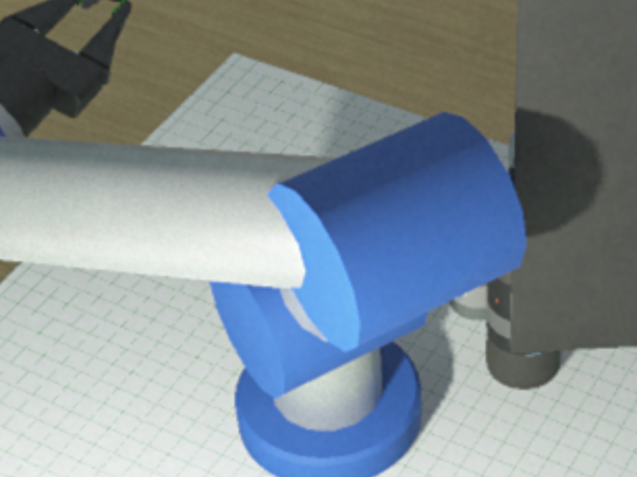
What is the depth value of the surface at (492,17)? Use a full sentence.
Along the camera's viewing axis, the surface at (492,17) is 2.90 meters out.
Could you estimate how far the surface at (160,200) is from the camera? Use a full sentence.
The surface at (160,200) appears at a camera distance of 1.02 meters.
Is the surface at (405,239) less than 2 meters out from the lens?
Yes
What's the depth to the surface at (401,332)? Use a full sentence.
The camera sees the surface at (401,332) at a depth of 1.16 meters.
